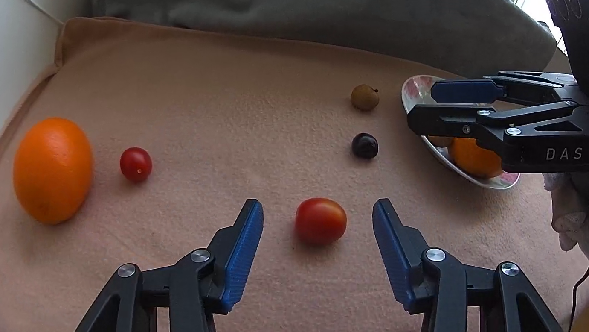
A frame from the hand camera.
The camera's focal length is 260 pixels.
Between the claim that the cherry tomato at 135,164 is further left than the red tomato at 320,220 and the claim that the red tomato at 320,220 is further left than the cherry tomato at 135,164, which is correct, the first claim or the second claim?
Answer:
the first claim
If the cherry tomato at 135,164 drifted to the right in the image, would it gain clearance from the red tomato at 320,220?
Answer:
no
